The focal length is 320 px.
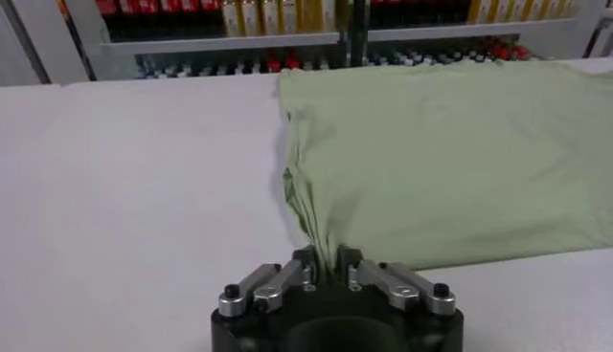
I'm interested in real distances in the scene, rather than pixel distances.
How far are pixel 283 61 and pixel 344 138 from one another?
1.058m

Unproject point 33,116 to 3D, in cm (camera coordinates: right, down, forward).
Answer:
(-41.1, -9.7, 46.9)

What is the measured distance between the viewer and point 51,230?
11.06 inches

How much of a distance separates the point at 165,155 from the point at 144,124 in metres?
0.097

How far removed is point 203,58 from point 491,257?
1449mm

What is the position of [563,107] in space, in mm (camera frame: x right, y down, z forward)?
(360, -103, 438)

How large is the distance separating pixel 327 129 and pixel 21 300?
1.059 ft

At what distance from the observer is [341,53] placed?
1242 millimetres

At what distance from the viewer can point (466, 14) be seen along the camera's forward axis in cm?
124.8

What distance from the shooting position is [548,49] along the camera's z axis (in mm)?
1364

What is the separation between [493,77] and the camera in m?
0.516

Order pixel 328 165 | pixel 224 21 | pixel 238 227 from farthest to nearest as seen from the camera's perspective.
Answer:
1. pixel 224 21
2. pixel 328 165
3. pixel 238 227

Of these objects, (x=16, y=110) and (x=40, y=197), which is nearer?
(x=40, y=197)

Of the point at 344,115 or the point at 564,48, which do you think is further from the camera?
the point at 564,48

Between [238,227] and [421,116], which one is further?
[421,116]

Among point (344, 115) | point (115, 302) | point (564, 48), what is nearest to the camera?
point (115, 302)

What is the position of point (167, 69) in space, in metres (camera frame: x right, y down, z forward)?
(-0.575, -0.460, 1.293)

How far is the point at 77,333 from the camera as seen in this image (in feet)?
0.665

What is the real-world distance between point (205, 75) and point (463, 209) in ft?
4.002

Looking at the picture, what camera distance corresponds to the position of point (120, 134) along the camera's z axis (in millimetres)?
413

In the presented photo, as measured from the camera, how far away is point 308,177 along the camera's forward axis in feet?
1.059

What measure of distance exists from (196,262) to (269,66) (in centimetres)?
116.3

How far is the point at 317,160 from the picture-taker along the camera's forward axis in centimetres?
34.7
